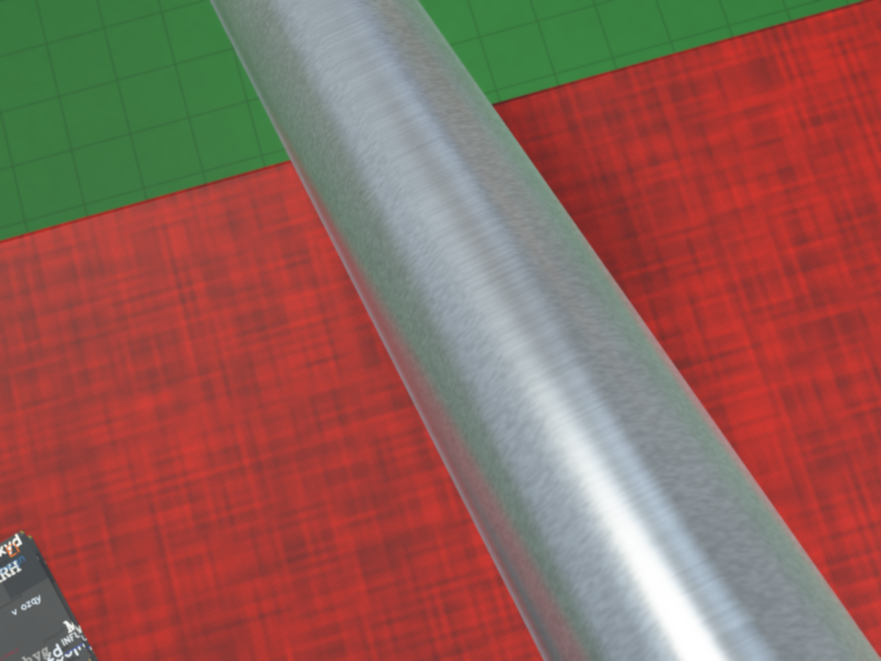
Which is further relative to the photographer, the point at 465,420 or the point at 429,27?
the point at 429,27

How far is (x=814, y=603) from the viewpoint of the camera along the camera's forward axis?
0.806ft

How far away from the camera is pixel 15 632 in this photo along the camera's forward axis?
1.893 feet

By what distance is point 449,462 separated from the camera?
0.987ft

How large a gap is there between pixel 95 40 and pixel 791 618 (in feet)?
3.949

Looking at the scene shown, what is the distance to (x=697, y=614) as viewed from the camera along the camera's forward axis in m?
0.243

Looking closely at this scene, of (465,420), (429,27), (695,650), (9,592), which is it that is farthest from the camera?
(9,592)

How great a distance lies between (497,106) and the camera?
63.4cm

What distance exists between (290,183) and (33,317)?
105 mm

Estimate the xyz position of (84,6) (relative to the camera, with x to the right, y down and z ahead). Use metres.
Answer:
(-0.285, -0.259, 1.377)

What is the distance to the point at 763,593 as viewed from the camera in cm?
24.4

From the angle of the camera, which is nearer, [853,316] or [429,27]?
[429,27]

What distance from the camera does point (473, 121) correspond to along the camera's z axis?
1.126 feet

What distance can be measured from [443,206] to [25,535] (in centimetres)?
31.5

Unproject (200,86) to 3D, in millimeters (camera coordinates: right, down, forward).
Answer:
(-189, -192, 1353)

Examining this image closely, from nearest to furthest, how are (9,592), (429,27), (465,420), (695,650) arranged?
1. (695,650)
2. (465,420)
3. (429,27)
4. (9,592)

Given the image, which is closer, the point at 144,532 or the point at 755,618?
the point at 755,618

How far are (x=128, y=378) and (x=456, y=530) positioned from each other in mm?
129

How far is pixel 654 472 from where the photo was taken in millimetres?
263

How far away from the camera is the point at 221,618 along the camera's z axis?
0.586m

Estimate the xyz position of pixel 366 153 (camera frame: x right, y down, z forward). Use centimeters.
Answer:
(-1.5, -3.5, 34.3)

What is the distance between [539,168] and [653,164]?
4.1cm
